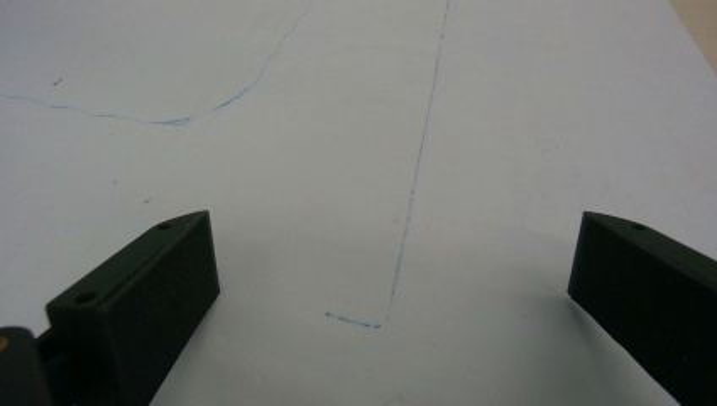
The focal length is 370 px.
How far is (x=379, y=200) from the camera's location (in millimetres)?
152

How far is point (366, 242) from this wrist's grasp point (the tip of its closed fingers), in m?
0.030

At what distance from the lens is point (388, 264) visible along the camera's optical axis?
13.5 centimetres

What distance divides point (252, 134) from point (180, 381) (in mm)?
112

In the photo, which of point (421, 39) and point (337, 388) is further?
point (421, 39)

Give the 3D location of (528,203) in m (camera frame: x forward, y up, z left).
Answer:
(0.155, -0.001, -0.072)

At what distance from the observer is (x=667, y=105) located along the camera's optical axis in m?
0.197

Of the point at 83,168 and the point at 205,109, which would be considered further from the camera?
the point at 205,109

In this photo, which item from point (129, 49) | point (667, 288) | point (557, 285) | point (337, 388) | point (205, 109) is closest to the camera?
point (667, 288)

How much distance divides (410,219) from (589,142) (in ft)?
0.337

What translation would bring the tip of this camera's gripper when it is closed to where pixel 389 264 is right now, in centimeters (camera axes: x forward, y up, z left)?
(2.3, -1.6, -0.3)

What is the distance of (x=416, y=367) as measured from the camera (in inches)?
4.51

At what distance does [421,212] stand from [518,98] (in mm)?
95

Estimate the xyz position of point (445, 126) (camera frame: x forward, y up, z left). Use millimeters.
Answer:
(180, 38, -43)

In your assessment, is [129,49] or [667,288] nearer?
[667,288]

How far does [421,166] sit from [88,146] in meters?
0.150

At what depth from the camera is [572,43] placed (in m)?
0.230

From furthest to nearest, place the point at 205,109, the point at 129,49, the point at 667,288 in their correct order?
the point at 129,49 > the point at 205,109 > the point at 667,288

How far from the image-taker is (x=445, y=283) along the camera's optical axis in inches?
5.19

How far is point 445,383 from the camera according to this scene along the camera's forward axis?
112 mm

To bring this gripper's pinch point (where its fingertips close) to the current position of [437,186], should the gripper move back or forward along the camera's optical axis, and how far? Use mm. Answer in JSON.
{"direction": "forward", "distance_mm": 45}

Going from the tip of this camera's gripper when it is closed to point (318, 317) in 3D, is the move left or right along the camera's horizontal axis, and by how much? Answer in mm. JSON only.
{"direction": "left", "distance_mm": 22}

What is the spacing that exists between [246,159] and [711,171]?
0.702ft

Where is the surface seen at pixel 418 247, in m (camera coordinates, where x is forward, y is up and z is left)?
(0.140, -0.017, -0.023)

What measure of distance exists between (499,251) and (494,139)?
62 millimetres

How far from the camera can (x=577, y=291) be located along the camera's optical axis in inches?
4.31

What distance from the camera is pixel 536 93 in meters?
0.198
